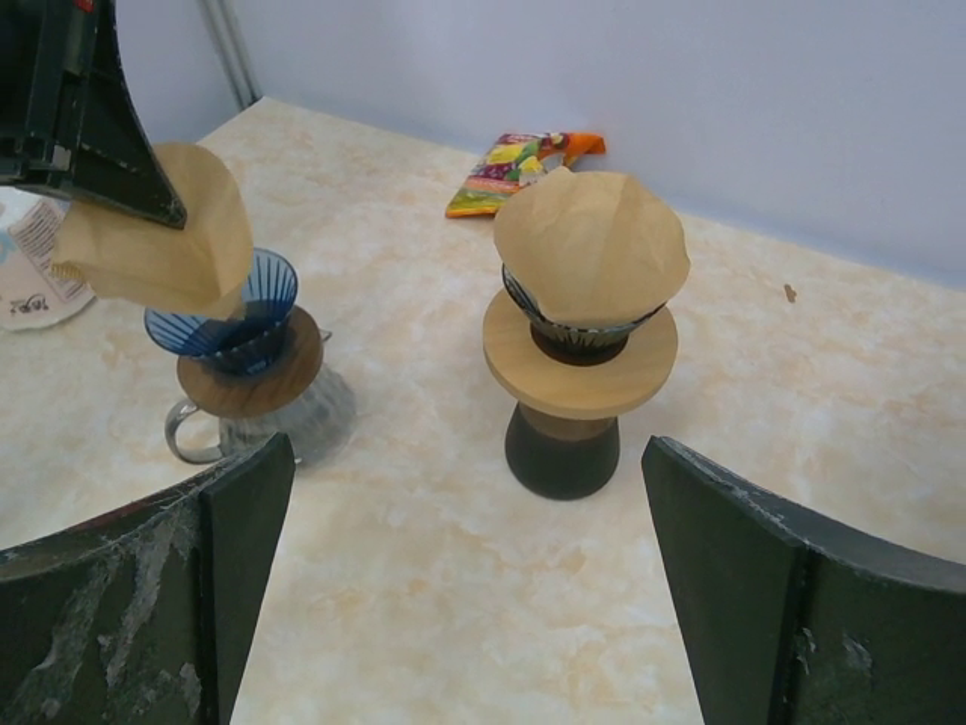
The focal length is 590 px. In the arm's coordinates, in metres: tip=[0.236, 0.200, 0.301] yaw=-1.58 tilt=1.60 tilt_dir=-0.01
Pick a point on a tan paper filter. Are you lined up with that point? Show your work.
Tan paper filter: at (589, 240)
Going straight down, the gripper lands at: (492, 707)
Error right in the image ≈ 0.059 m
Error up in the image ≈ 0.176 m
Image right, in the arm's axes = (cos(yaw), sin(yaw)) = (cos(-1.58), sin(-1.58)) = (-0.009, -1.000)
Image up, in the arm's axes = (-sin(yaw), cos(yaw)) = (1.000, -0.009)
Move = error right × image right + error up × image up = 0.059 × (-0.009, -1.000) + 0.176 × (1.000, -0.009) = (0.175, -0.061) m
New position = tip + move = (0.236, 0.200) + (0.175, -0.061) = (0.411, 0.139) m
Distance to move = √(0.175² + (-0.061)²) = 0.185 m
Lined up (within 0.02 m)? 0.185 ≥ 0.02, so no
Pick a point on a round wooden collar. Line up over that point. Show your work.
Round wooden collar: at (609, 388)
Going straight down, the gripper lands at: (492, 707)
Error right in the image ≈ 0.072 m
Error up in the image ≈ 0.131 m
Image right, in the arm's axes = (cos(yaw), sin(yaw)) = (cos(-1.58), sin(-1.58)) = (-0.009, -1.000)
Image up, in the arm's axes = (-sin(yaw), cos(yaw)) = (1.000, -0.009)
Move = error right × image right + error up × image up = 0.072 × (-0.009, -1.000) + 0.131 × (1.000, -0.009) = (0.130, -0.073) m
New position = tip + move = (0.236, 0.200) + (0.130, -0.073) = (0.366, 0.127) m
Distance to move = √(0.130² + (-0.073)²) = 0.149 m
Lined up already (within 0.02 m)? 0.149 ≥ 0.02, so no
